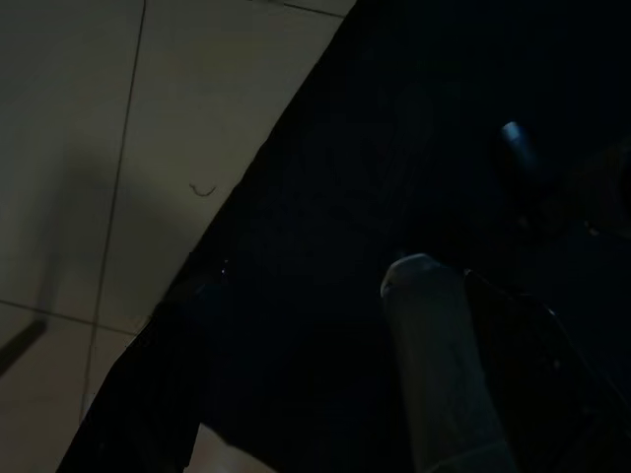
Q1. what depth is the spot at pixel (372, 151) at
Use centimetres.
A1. 60.5 cm

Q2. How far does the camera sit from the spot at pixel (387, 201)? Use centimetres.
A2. 60.9 cm

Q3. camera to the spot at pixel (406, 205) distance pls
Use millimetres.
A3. 607 mm

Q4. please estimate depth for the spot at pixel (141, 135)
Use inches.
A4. 26.9 in

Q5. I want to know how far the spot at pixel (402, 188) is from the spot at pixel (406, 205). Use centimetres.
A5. 2.6 cm

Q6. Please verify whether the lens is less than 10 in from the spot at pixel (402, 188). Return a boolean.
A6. False

